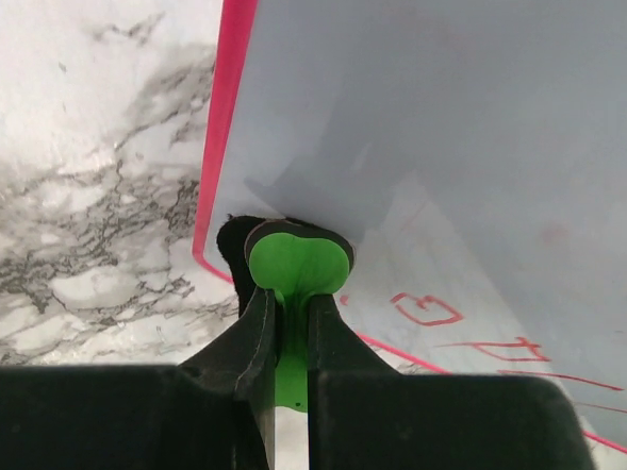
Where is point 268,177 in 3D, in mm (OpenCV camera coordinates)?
(-15, -19, 139)

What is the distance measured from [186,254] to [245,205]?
0.087 meters

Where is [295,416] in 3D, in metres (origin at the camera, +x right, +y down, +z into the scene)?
(-0.012, 0.119, 0.271)

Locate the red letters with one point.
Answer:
(426, 308)

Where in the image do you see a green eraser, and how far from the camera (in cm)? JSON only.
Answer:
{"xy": [298, 263], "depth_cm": 13.7}

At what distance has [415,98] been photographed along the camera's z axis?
10.1 centimetres

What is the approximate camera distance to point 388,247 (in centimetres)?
15.2

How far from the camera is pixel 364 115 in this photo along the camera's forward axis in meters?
0.109

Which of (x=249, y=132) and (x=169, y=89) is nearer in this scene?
(x=249, y=132)

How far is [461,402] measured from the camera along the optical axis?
0.032 metres

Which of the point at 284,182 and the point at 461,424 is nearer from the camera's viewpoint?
the point at 461,424

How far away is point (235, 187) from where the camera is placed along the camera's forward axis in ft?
0.492

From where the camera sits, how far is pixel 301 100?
0.111m

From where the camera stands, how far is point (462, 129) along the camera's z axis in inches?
4.08

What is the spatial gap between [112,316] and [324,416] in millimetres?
213

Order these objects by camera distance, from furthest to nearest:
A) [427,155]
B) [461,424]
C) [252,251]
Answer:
[252,251] → [427,155] → [461,424]

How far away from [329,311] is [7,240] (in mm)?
171

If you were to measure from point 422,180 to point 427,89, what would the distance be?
0.030m

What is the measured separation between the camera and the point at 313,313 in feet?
0.384
